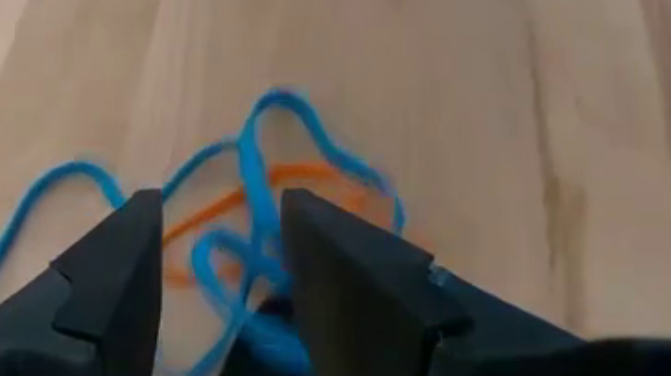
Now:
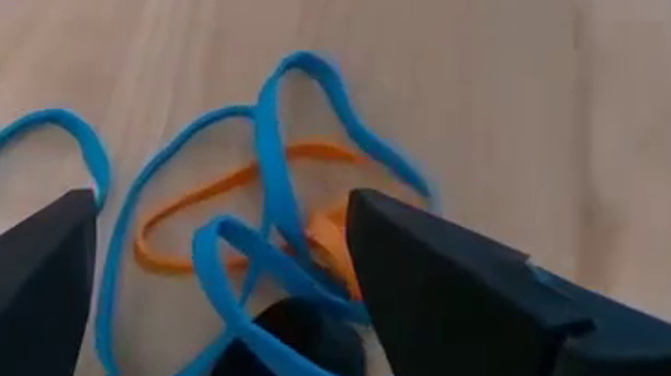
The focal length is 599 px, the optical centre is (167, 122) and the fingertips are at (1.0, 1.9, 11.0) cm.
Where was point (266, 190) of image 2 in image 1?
[252, 208]
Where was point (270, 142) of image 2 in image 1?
[253, 168]
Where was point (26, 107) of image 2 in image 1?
[57, 160]
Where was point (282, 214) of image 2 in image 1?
[268, 227]
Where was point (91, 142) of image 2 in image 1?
[109, 184]
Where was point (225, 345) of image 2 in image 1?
[235, 335]
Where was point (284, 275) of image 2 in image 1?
[274, 276]
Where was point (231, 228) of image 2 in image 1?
[224, 242]
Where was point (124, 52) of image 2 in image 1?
[130, 108]
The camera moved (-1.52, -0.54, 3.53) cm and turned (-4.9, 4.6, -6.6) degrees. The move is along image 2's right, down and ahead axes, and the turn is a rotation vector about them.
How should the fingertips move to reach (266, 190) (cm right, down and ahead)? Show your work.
Match in image 1: (252, 208)
Lens distortion: small
Corrected for the turn = (252, 208) rotated by (4.9, -4.6, 6.6) degrees = (196, 162)
Disparity in x = 196 - 266 = -70 px
Pixels from centre = 196 - 167 = 29 px
Depth = (focal length · move right - pixels from centre · move ahead) / disparity = (599 · (-1.52) - 29 · 3.53) / (-70) = (-910.48 - 102.37) / (-70) = -1012.85 / (-70) = 14.5 cm
Right of the camera = (x - centre x) · depth / focal length = (266 - 167) · 14.5 / 599 = 2.4 cm
Down from the camera = (y - centre y) · depth / focal length = (190 - 122) · 14.5 / 599 = 1.6 cm
From the fingertips = (right, down, depth) - fingertips = (2.4, 1.6, 14.5) - (1.0, 1.9, 11.0) = (1.4, -0.3, 3.5) cm
Between the fingers? no
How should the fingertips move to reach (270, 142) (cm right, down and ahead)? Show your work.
Match in image 1: (253, 168)
Lens distortion: small
Corrected for the turn = (253, 168) rotated by (4.9, -4.6, 6.6) degrees = (201, 123)
Disparity in x = 201 - 270 = -69 px
Pixels from centre = 201 - 167 = 34 px
Depth = (focal length · move right - pixels from centre · move ahead) / disparity = (599 · (-1.52) - 34 · 3.53) / (-69) = (-910.48 - 120.02) / (-69) = -1030.5 / (-69) = 14.9 cm
Right of the camera = (x - centre x) · depth / focal length = (270 - 167) · 14.9 / 599 = 2.6 cm
Down from the camera = (y - centre y) · depth / focal length = (142 - 122) · 14.9 / 599 = 0.5 cm
From the fingertips = (right, down, depth) - fingertips = (2.6, 0.5, 14.9) - (1.0, 1.9, 11.0) = (1.6, -1.4, 3.9) cm
Between the fingers? no
